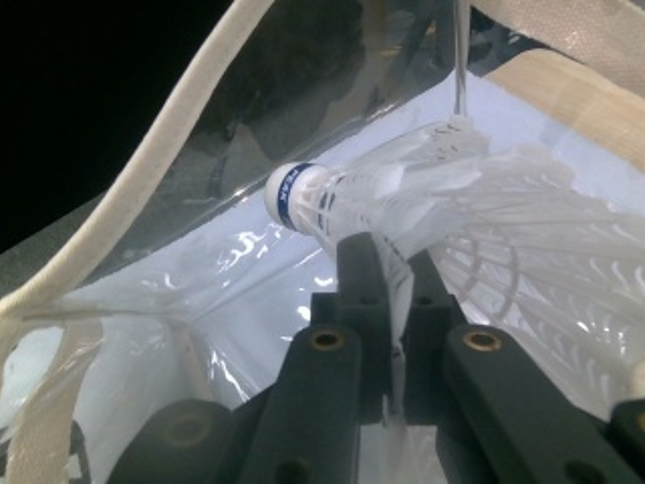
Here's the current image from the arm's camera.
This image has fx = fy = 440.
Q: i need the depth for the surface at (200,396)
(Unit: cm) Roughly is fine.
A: 27 cm
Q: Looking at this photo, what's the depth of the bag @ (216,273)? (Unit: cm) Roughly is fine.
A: 33 cm
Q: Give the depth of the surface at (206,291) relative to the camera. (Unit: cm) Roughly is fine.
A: 32 cm
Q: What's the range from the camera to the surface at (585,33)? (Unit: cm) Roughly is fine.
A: 16 cm
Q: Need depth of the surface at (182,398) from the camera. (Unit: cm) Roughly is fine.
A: 28 cm
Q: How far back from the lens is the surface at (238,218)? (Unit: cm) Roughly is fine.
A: 35 cm
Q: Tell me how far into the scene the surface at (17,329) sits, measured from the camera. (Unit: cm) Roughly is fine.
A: 11 cm
